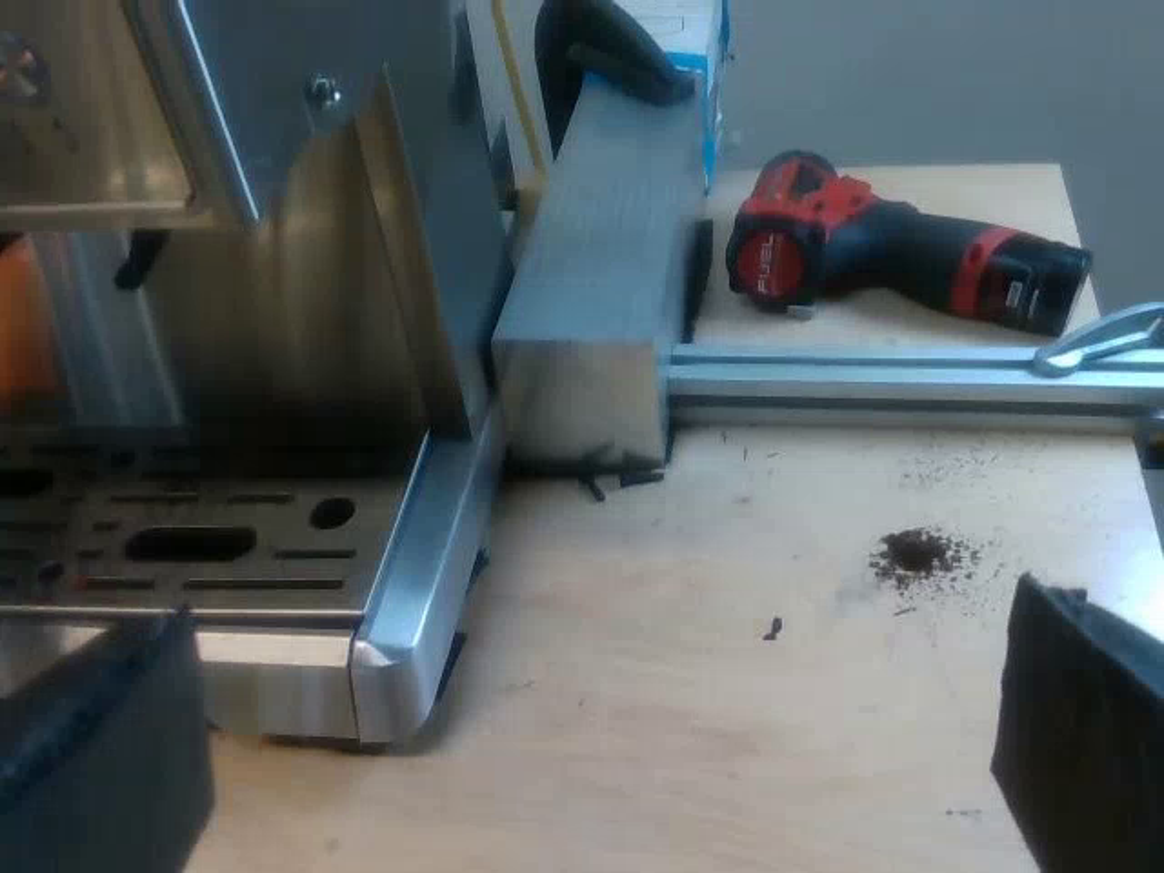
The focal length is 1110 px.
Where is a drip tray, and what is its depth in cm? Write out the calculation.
Pixel: (182, 546)
Edge pixels: (251, 455), (251, 732)
Apparent size = 732 - 455 = 277 px
Real size: about 12.3 cm
Distance from the camera = focal length * real size / apparent size = 1110 * 12.3 / 277 = 49.3 cm
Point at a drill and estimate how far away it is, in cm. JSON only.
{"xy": [893, 255], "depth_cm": 64.5}
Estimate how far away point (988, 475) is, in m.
0.539
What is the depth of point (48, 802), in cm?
7.6
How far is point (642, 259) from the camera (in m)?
0.572
